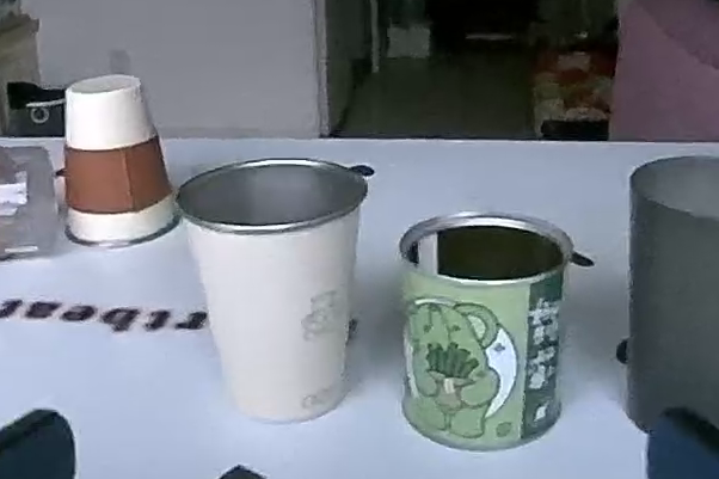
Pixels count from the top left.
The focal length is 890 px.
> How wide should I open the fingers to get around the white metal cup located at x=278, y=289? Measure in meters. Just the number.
0.063
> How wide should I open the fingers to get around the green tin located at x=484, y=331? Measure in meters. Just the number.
0.065
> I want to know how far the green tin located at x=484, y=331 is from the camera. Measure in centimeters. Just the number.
34.1
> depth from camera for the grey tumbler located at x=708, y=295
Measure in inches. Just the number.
12.8
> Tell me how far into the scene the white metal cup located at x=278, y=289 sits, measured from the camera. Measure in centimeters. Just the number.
35.3
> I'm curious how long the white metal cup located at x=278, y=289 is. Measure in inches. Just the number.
4.6
